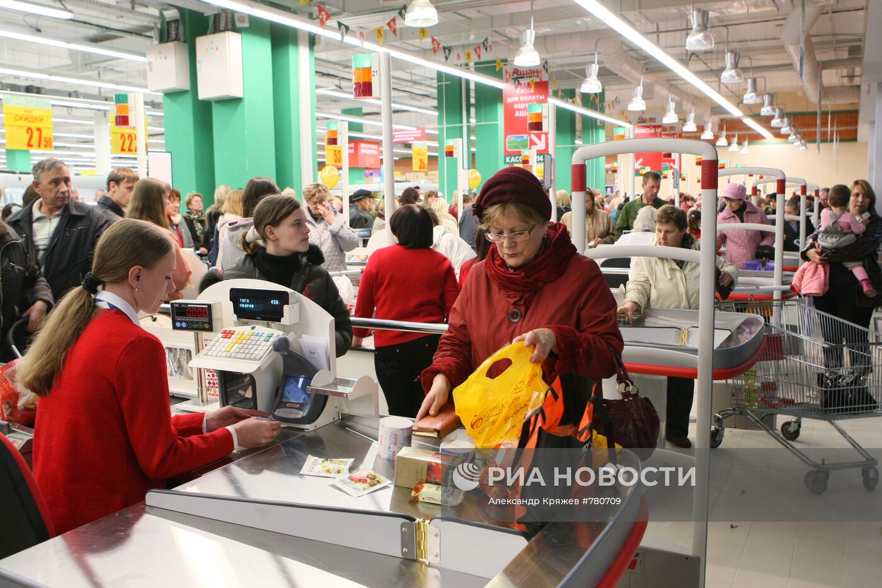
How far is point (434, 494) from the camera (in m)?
1.934
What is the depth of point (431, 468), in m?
2.014
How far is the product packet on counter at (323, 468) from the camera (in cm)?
223.0
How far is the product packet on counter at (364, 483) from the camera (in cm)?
209.6
